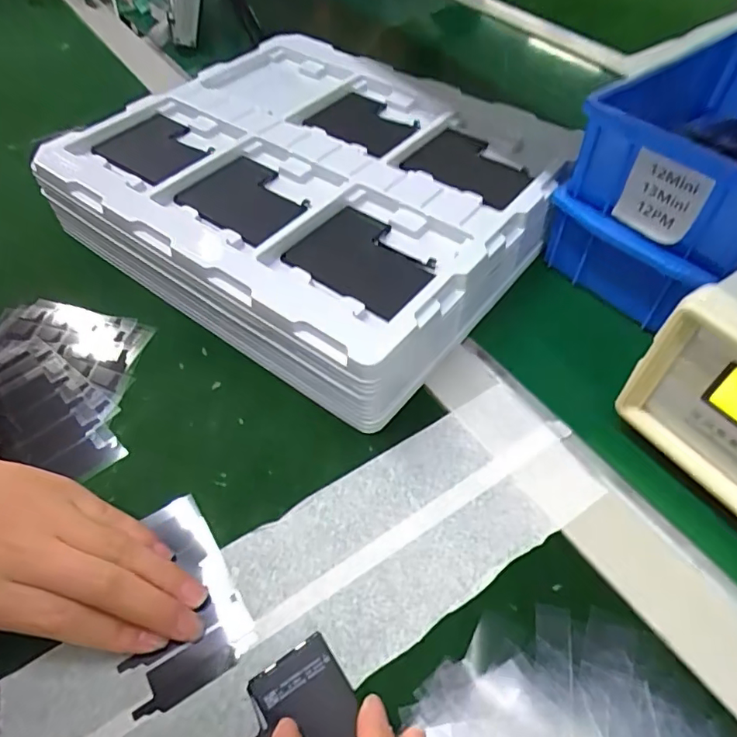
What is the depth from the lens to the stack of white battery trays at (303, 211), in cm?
42.6
